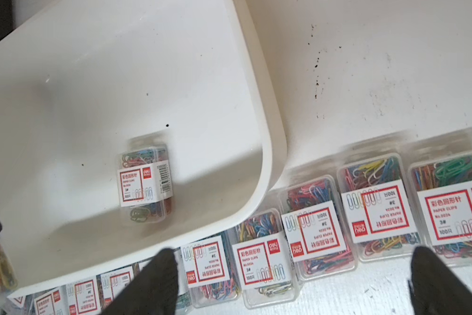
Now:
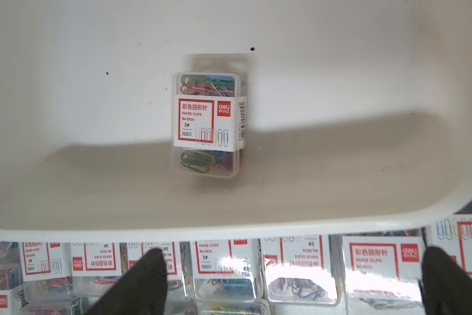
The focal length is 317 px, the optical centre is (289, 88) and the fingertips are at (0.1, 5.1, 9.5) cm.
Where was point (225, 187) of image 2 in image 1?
[161, 229]
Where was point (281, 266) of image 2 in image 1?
[197, 277]
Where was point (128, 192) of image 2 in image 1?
[99, 248]
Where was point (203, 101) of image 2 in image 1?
[133, 170]
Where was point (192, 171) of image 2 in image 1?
[137, 222]
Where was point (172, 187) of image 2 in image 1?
[130, 237]
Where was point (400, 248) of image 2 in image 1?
[267, 245]
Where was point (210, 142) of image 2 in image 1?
[142, 199]
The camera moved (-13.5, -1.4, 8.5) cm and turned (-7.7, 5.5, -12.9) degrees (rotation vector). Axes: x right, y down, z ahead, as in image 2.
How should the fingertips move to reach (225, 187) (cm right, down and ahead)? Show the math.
Same point in image 1: (161, 229)
Lens distortion: small
Without the rotation = (161, 229) rotated by (7.7, -5.5, 12.9) degrees = (107, 151)
Shift in x = 107 - 225 = -118 px
Pixels from centre = 107 - 289 = -182 px
Depth = (focal length · move right - pixels from centre · move ahead) / shift = (317 · (-13.5) - (-182) · 8.5) / (-118) = (-4279.5 - (-1547)) / (-118) = -2732.5 / (-118) = 23.2 cm
Right of the camera ≈ -4.7 cm
Down from the camera ≈ 6.7 cm
From the fingertips = (right, down, depth) - fingertips = (-4.7, 6.7, 23.2) - (0.1, 5.1, 9.5) = (-4.8, 1.6, 13.7) cm
Between the fingers? no
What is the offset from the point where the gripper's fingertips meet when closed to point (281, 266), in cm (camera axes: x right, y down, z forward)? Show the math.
Same point in image 1: (197, 277)
Lens distortion: small
Without the rotation = (197, 277) rotated by (7.7, -5.5, 12.9) degrees = (135, 202)
Shift in x = 135 - 281 = -146 px
Pixels from centre = 135 - 289 = -154 px
Depth = (focal length · move right - pixels from centre · move ahead) / shift = (317 · (-13.5) - (-154) · 8.5) / (-146) = (-4279.5 - (-1309)) / (-146) = -2970.5 / (-146) = 20.3 cm
Right of the camera ≈ -0.6 cm
Down from the camera ≈ 10.6 cm
From the fingertips = (right, down, depth) - fingertips = (-0.6, 10.6, 20.3) - (0.1, 5.1, 9.5) = (-0.7, 5.5, 10.8) cm
Between the fingers? no
